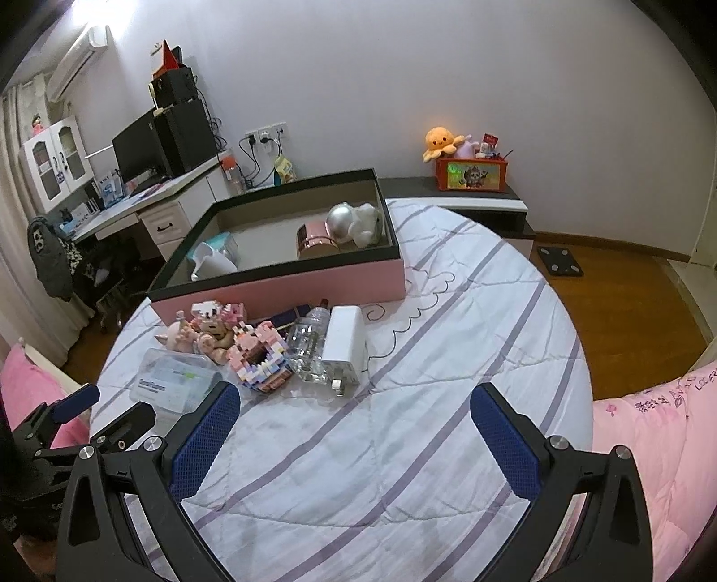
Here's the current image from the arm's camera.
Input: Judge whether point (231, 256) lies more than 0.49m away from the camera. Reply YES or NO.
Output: NO
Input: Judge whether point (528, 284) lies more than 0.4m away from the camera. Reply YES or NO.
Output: NO
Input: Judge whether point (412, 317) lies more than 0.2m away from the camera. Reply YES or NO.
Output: YES
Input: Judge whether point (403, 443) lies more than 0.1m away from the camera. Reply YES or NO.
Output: YES
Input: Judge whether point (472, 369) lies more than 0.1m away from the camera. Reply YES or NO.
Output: YES
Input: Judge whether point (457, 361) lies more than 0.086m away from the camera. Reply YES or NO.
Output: YES
